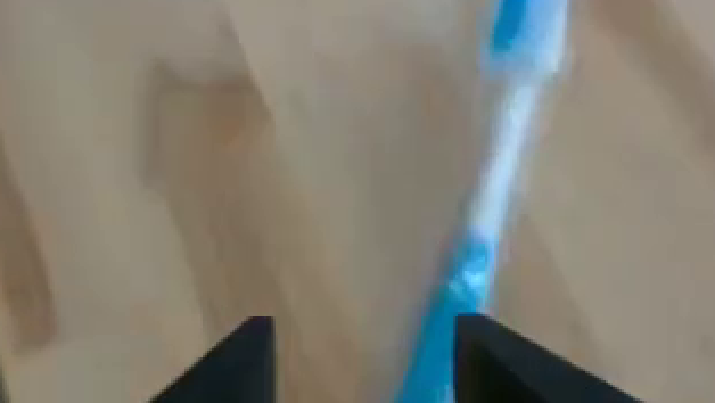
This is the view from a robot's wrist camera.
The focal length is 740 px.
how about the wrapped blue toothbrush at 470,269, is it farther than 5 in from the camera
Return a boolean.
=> True
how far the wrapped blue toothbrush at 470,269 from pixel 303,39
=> 71 mm
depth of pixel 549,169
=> 159 mm
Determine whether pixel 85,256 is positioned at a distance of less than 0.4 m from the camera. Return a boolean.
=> True
